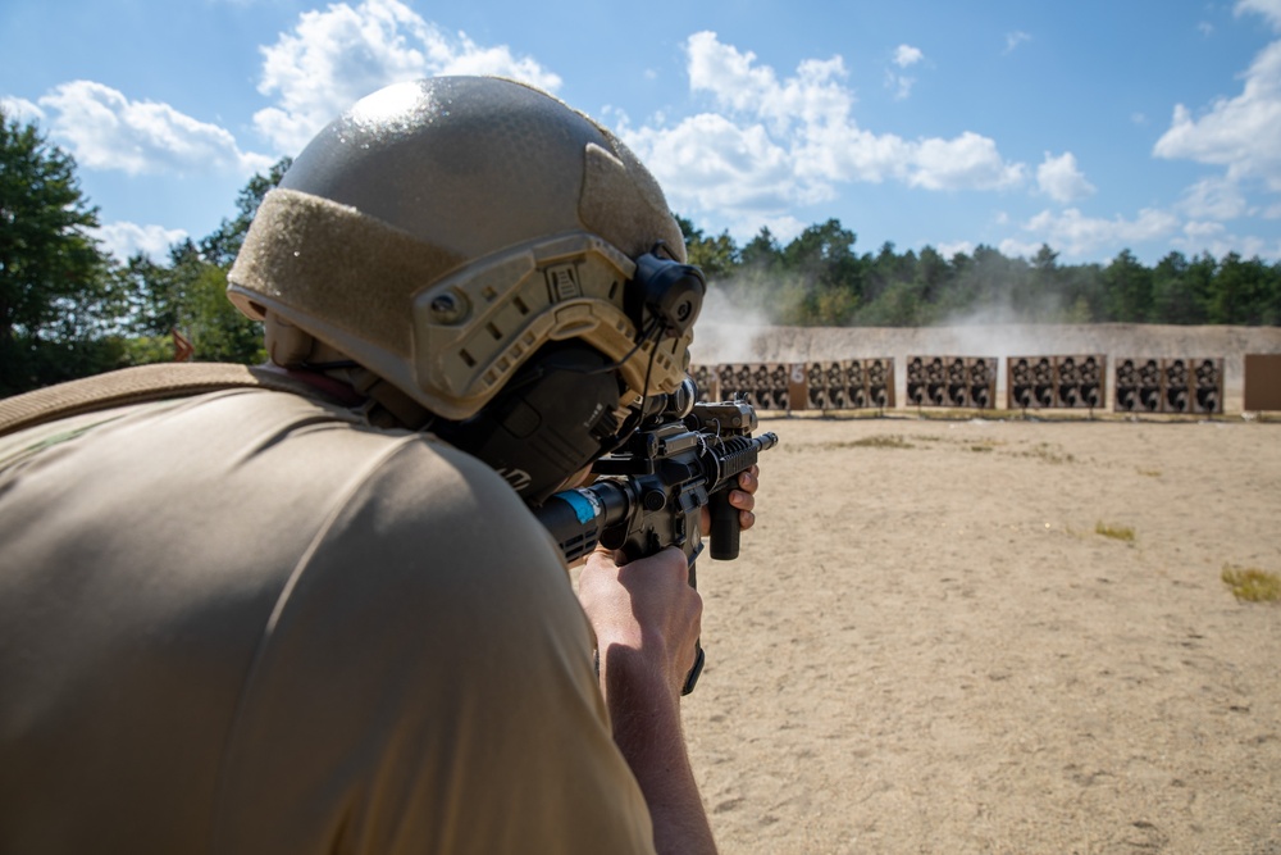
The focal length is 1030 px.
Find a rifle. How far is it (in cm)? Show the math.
Pixel: (664, 486)
Endpoints: (566, 560), (753, 412)
Size in the image = √((753 - 566)² + (560 - 412)²) = 238 px
True size ≈ 20.6 cm
Depth = focal length · true size / size in the image = 1030 · 20.6 / 238 = 89.2 cm
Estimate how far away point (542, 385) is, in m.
0.568
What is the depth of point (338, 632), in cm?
34.9
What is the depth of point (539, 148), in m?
0.544
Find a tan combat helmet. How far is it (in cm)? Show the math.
Pixel: (478, 273)
Endpoints: (278, 189), (685, 362)
Size in the image = √((685 - 278)² + (362 - 189)²) = 442 px
True size ≈ 23.0 cm
Depth = focal length · true size / size in the image = 1030 · 23.0 / 442 = 53.6 cm
